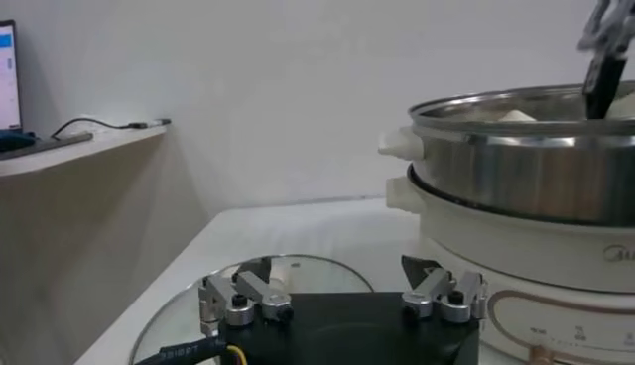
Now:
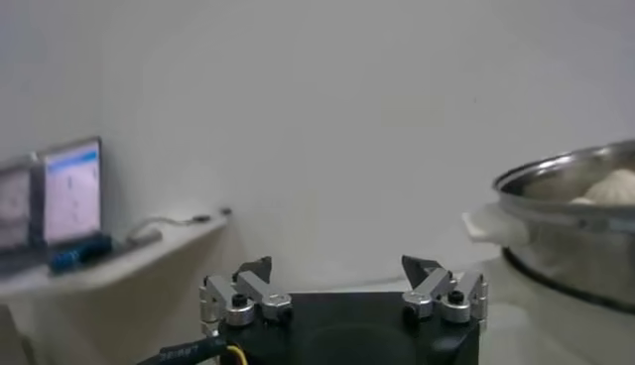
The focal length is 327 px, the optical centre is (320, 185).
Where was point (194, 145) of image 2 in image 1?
[131, 45]
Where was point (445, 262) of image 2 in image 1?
[372, 187]
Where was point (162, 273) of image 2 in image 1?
[95, 179]
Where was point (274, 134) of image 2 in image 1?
[219, 44]
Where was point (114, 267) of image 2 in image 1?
[37, 158]
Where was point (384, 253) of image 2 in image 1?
[318, 175]
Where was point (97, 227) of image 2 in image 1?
[16, 120]
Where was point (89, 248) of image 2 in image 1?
[7, 139]
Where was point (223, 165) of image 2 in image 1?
[163, 71]
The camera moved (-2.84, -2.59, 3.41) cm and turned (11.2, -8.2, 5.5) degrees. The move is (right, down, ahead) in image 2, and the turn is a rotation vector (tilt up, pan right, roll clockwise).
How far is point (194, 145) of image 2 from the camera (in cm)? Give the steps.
Same point in image 1: (131, 45)
Lens distortion: small
Corrected for the turn = (131, 45) rotated by (-11.2, 8.2, -5.5) degrees = (189, 136)
Parallax in y = 136 − 145 = -9 px, too small to triangulate
Depth by eye ≈ 72.7 cm
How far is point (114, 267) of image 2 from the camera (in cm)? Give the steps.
Same point in image 1: (37, 158)
Lens distortion: small
Corrected for the turn = (37, 158) rotated by (-11.2, 8.2, -5.5) degrees = (110, 244)
Parallax in y = 244 − 267 = -23 px
Pixels from centre = 244 − 185 = 59 px
Depth = (focal length × move down − pixels from centre × move ahead) / parallax = (327 × (-2.59) − 59 × 3.41) / (-23) = (-846.93 − 201.19) / (-23) = -1048.12 / (-23) = 45.6 cm
